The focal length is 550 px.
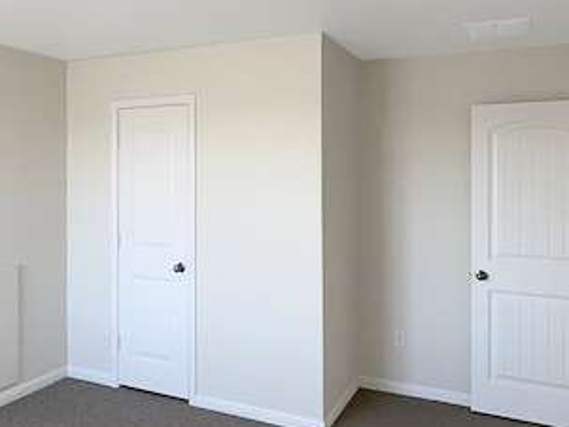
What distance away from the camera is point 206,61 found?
365 cm

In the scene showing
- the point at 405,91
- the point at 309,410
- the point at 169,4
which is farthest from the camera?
the point at 405,91

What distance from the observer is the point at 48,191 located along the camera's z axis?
4030 mm

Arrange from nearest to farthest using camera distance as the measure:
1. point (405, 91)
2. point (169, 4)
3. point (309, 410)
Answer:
point (169, 4) → point (309, 410) → point (405, 91)

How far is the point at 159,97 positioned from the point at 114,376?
209cm

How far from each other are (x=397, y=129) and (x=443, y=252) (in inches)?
36.8

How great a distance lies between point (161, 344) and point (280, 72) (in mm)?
2059

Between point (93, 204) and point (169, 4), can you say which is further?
point (93, 204)

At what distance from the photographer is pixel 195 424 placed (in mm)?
3430

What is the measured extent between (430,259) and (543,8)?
1752 mm

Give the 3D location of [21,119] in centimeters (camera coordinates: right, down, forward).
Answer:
(-183, -64, 380)

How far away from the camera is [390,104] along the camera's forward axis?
13.1ft

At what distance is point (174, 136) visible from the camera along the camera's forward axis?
379cm

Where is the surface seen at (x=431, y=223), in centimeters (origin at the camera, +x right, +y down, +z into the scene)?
(104, 8, 390)

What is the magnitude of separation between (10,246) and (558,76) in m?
3.81

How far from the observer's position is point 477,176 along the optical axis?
3653 millimetres

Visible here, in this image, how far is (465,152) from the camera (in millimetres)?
3800

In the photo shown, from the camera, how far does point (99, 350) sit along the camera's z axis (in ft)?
13.5

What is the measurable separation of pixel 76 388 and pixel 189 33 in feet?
8.75

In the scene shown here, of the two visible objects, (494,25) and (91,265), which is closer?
(494,25)

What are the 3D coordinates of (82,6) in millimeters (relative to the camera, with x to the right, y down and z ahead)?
(-1040, -1055, 2834)

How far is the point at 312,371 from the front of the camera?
3.36 metres

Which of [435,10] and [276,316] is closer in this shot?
[435,10]
